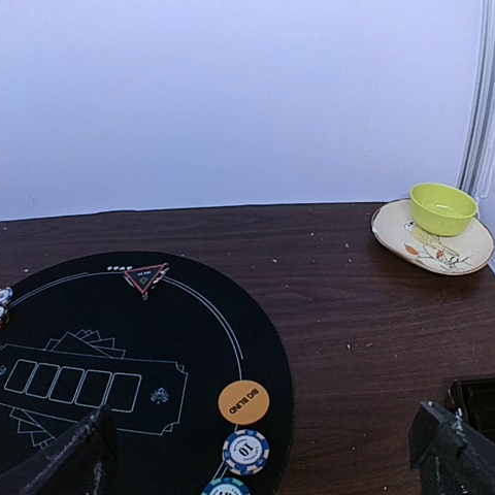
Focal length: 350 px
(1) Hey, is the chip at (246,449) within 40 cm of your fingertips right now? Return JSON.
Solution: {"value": true}
